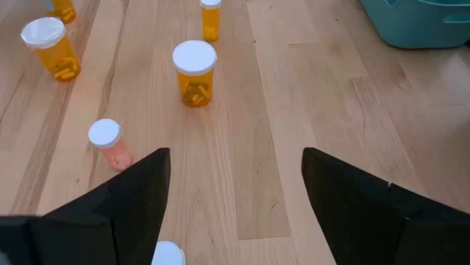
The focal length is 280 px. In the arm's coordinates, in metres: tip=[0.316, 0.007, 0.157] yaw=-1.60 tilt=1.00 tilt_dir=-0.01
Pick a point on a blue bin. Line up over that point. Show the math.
Blue bin: pixel (427, 17)
Spot straight below the gripper: (225, 246)
Gap right in the image ≈ 0.250 m
Gap up in the image ≈ 0.241 m
Image right, in the arm's axes = (cos(yaw), sin(yaw)) = (cos(-1.60), sin(-1.60)) = (-0.029, -1.000)
Image up, in the arm's axes = (-sin(yaw), cos(yaw)) = (1.000, -0.029)
Move = gap right × image right + gap up × image up = 0.250 × (-0.029, -1.000) + 0.241 × (1.000, -0.029) = (0.234, -0.257) m
Goal = tip + move = (0.316, 0.007) + (0.234, -0.257) = (0.550, -0.250) m
Distance to move = √(0.234² + (-0.257)²) = 0.348 m
Lined up to begin with (within 0.02 m)? 0.348 ≥ 0.02, so no
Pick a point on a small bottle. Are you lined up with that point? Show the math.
Small bottle: pixel (104, 134)
Spot straight below the gripper: (225, 246)
Gap right in the image ≈ -0.102 m
Gap up in the image ≈ 0.075 m
Image right, in the arm's axes = (cos(yaw), sin(yaw)) = (cos(-1.60), sin(-1.60)) = (-0.029, -1.000)
Image up, in the arm's axes = (-sin(yaw), cos(yaw)) = (1.000, -0.029)
Move = gap right × image right + gap up × image up = -0.102 × (-0.029, -1.000) + 0.075 × (1.000, -0.029) = (0.078, 0.100) m
Goal = tip + move = (0.316, 0.007) + (0.078, 0.100) = (0.394, 0.107) m
Distance to move = √(0.078² + 0.100²) = 0.127 m
Lined up (within 0.02 m)? 0.127 ≥ 0.02, so no
